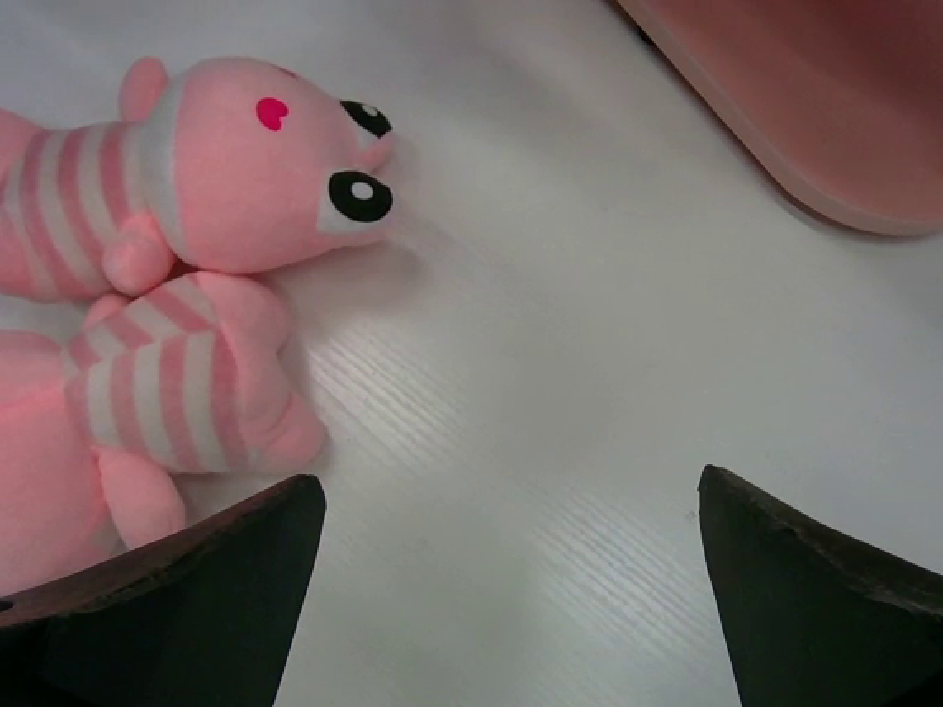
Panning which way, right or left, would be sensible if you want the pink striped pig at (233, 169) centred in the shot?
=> left
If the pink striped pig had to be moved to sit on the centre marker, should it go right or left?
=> right
